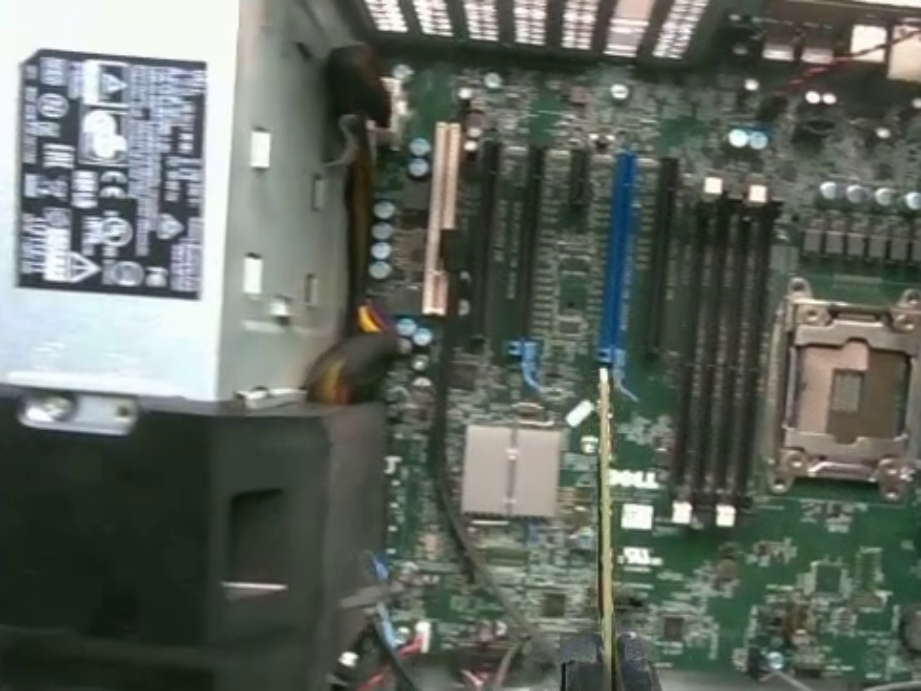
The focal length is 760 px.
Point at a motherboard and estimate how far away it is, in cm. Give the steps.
Pixel: (560, 565)
Edges: (698, 668), (708, 72)
Size in the image = √((708 − 698)² + (668 − 72)²) = 596 px
True size ≈ 28.7 cm
Depth = focal length × true size ÷ size in the image = 760 × 28.7 ÷ 596 = 36.6 cm
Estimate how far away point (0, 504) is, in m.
0.209
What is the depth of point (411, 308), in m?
0.349
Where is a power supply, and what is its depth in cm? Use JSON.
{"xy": [121, 165], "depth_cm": 20.4}
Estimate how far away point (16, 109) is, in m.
0.202
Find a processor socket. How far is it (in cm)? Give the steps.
Pixel: (849, 396)
Edges: (842, 481), (854, 303)
Size in the image = √((854 − 842)² + (481 − 303)²) = 178 px
True size ≈ 8.5 cm
Depth = focal length × true size ÷ size in the image = 760 × 8.5 ÷ 178 = 36.3 cm
